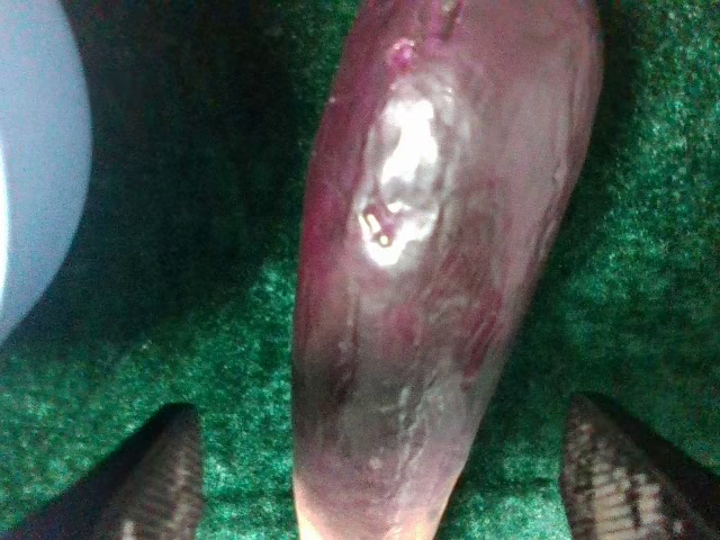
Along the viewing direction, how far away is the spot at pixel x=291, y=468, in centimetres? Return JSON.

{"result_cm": 17.5}

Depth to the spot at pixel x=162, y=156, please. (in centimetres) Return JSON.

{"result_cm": 14.6}

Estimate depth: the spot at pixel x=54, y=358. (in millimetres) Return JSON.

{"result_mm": 162}

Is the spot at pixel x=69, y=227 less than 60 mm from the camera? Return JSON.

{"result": false}

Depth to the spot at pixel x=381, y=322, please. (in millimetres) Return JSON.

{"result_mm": 119}

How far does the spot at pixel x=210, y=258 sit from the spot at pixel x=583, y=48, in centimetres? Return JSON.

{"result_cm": 8.9}

